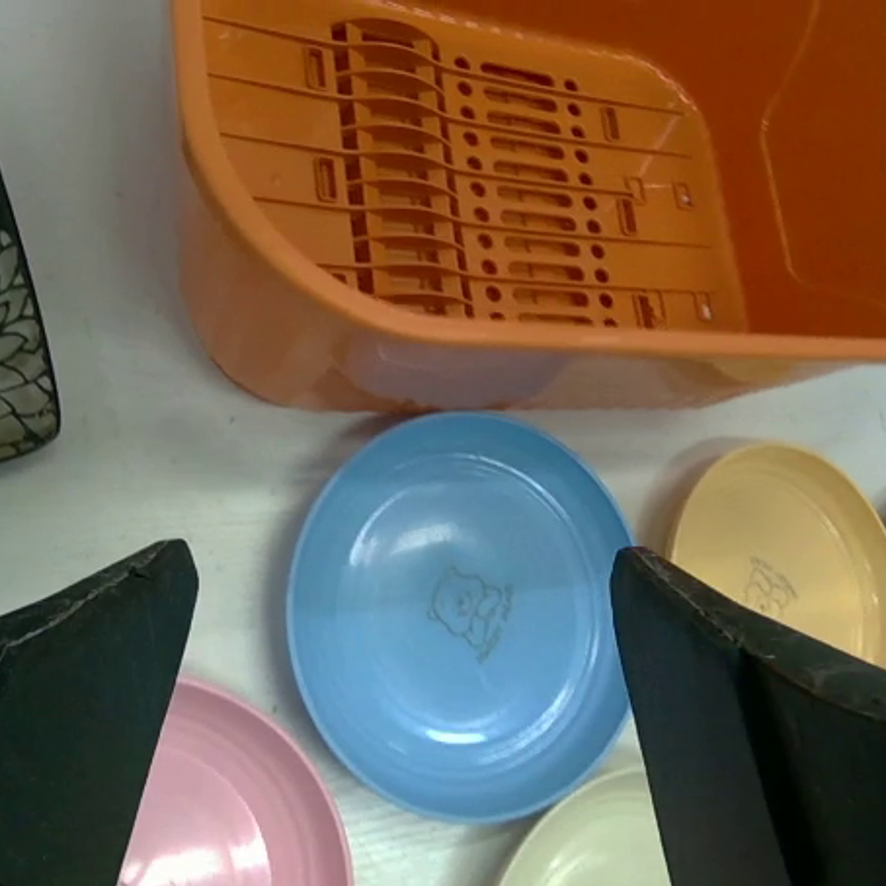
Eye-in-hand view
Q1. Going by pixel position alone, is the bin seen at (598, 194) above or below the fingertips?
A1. above

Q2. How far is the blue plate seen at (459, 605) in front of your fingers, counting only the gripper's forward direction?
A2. approx. 12 centimetres

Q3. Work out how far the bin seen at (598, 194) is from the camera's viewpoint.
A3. approx. 47 centimetres

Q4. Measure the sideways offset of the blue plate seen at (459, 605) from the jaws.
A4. 2 centimetres to the right

